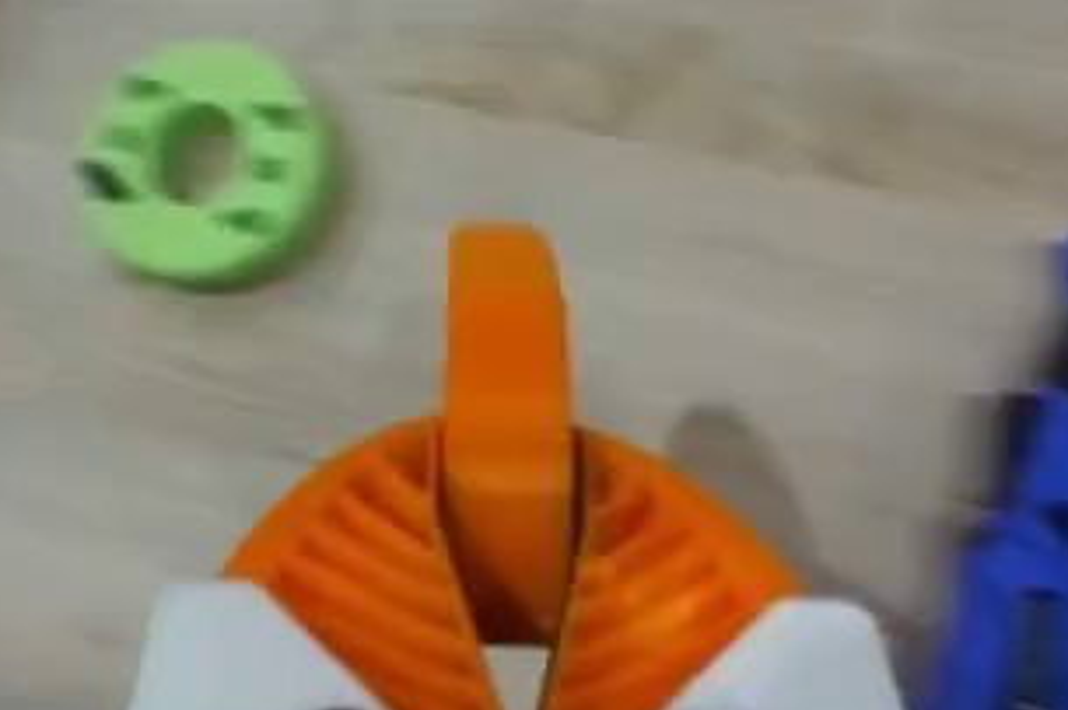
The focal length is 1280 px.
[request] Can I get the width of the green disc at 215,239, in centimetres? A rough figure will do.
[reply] 9 centimetres
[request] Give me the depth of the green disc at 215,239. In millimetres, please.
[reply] Maybe 440 millimetres.
